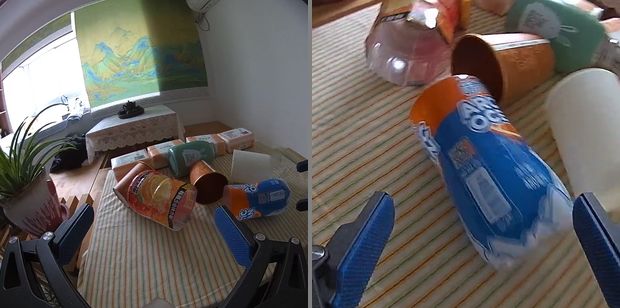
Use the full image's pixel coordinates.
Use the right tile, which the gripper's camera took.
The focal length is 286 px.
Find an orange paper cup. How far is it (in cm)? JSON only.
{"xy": [504, 67], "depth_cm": 22.4}
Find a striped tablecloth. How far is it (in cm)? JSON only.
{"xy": [370, 151], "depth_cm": 22.7}
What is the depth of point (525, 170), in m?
0.154
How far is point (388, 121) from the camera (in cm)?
25.0
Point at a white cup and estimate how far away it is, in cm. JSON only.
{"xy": [602, 132], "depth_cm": 18.7}
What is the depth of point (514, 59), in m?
0.235
